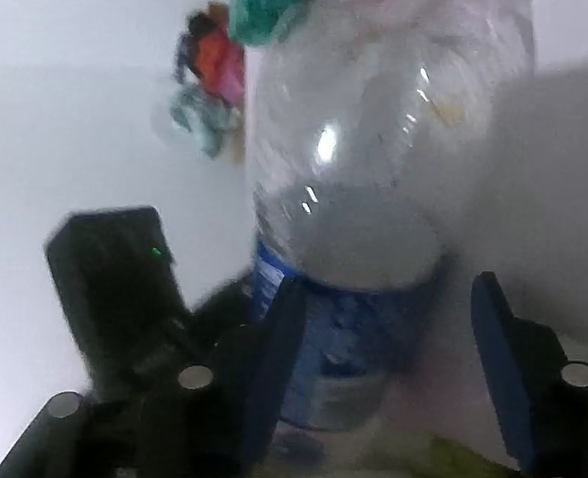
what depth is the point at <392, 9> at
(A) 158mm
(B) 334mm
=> A
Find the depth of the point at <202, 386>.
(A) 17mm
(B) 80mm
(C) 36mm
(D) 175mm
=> B
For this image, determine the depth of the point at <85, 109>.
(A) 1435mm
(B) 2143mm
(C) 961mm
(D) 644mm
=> A
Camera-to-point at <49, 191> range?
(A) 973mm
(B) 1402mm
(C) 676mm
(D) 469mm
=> B
